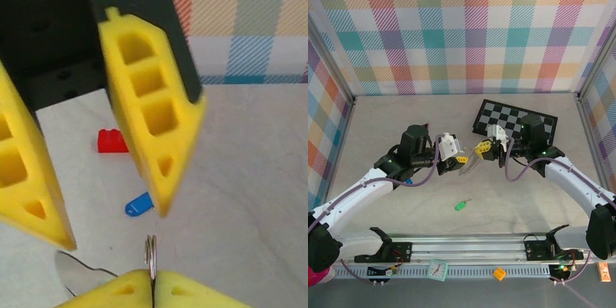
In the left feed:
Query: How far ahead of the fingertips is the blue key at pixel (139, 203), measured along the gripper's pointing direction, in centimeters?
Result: 31.2 centimeters.
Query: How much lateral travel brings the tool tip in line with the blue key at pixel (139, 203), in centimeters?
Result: 1.2 centimeters left.
